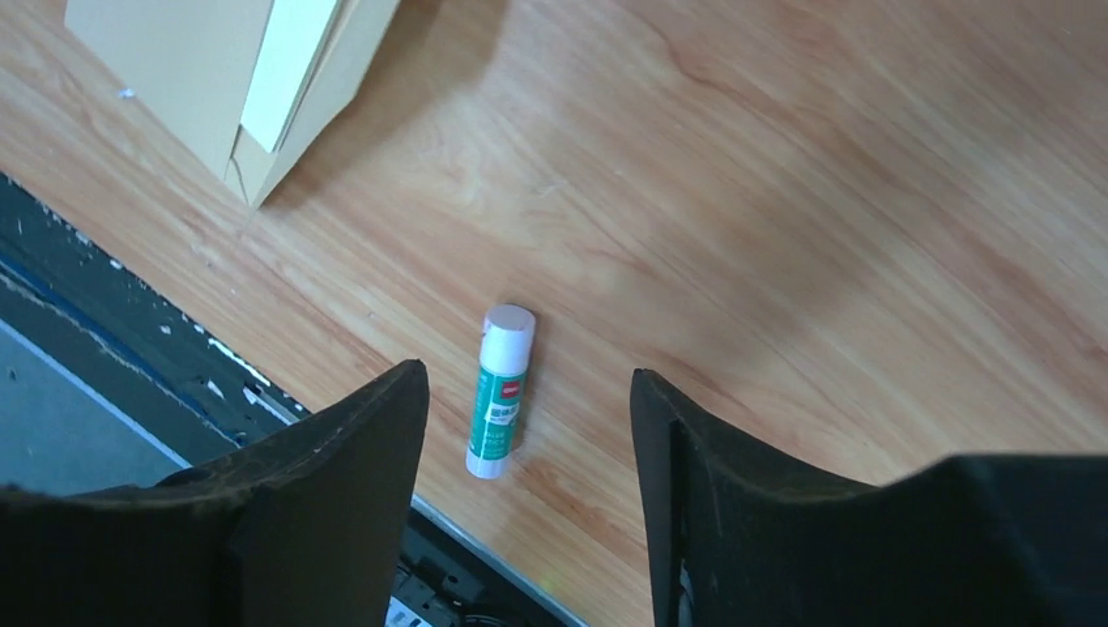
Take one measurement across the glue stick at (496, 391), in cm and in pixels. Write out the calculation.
Actual size ~ 1.8 cm
Endpoints: (477, 389), (521, 395)
Size in pixels = sqrt((521 - 477)**2 + (395 - 389)**2) = 44 px
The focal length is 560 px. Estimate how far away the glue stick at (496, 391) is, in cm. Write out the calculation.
Depth = focal length * actual size / size in pixels = 560 * 1.8 / 44 = 22.9 cm
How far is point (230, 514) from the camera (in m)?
0.059
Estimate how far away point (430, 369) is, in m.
0.262
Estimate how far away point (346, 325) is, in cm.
26.9
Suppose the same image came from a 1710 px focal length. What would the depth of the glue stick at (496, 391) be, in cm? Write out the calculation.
Depth = focal length * actual size / size in pixels = 1710 * 1.8 / 44 = 70.0 cm
